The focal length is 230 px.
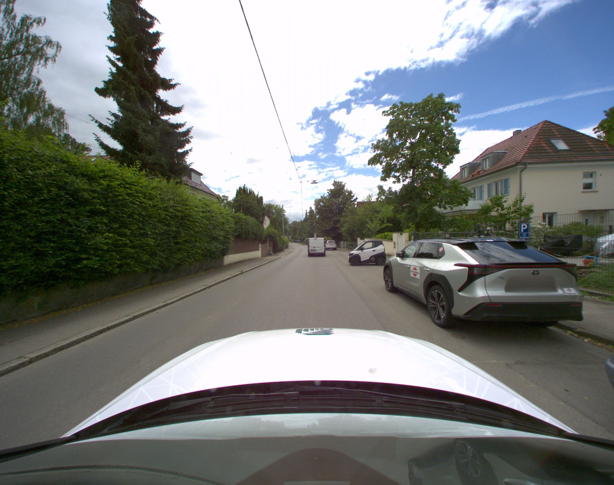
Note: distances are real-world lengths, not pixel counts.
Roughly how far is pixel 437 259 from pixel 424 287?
69 cm

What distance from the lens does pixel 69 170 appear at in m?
4.86

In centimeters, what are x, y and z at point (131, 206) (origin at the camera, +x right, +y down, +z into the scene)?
(-499, -94, 637)

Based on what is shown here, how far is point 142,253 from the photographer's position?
6.88 meters

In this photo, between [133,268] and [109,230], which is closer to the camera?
[109,230]

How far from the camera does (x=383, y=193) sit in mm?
18880

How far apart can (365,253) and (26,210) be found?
13230mm

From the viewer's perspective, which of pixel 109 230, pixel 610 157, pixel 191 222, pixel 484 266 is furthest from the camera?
pixel 610 157

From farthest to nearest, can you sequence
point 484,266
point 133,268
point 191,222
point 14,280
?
1. point 191,222
2. point 133,268
3. point 14,280
4. point 484,266

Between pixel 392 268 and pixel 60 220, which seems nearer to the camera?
pixel 60 220

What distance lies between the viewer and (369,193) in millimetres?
33811

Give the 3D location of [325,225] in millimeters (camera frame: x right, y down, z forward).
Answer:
(2990, -3403, 50090)

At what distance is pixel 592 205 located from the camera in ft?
56.1

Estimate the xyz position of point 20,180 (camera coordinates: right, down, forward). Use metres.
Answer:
(-5.12, -1.05, 4.05)

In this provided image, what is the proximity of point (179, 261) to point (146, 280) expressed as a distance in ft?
4.30

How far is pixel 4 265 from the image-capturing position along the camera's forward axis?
13.1 feet

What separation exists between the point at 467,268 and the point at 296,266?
1145 cm

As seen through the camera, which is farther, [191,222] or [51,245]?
[191,222]

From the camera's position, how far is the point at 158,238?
739cm

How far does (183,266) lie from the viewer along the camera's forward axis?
9680 mm

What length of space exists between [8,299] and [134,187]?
365 centimetres

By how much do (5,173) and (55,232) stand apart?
123 centimetres

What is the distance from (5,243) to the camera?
153 inches
